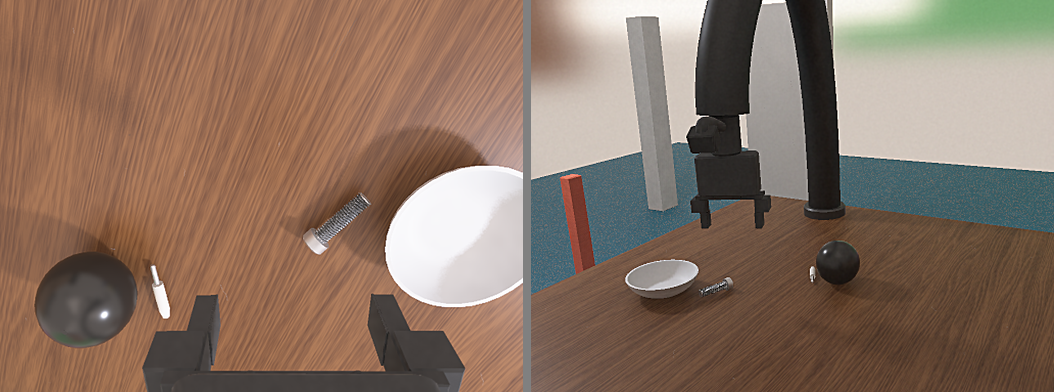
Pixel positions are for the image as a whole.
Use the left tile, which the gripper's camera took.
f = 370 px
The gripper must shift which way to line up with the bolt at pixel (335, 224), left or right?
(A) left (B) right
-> B
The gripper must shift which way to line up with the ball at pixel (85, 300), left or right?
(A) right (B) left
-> B
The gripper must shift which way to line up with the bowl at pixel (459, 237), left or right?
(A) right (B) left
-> A
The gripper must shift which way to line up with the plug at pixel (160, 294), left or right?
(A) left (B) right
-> A
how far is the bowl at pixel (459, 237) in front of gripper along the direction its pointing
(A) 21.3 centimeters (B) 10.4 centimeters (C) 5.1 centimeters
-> B
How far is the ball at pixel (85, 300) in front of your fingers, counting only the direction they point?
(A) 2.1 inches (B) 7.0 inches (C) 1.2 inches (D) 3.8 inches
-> A
